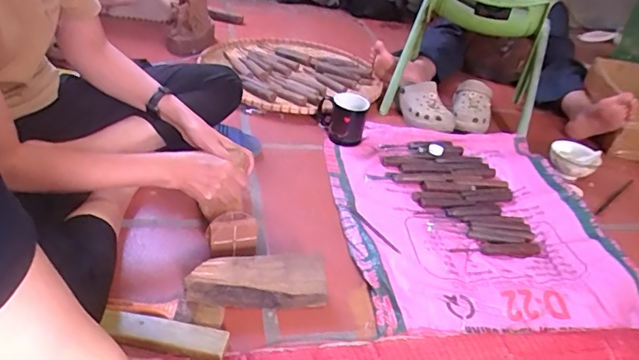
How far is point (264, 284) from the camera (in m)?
0.69
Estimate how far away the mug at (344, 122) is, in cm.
114.9
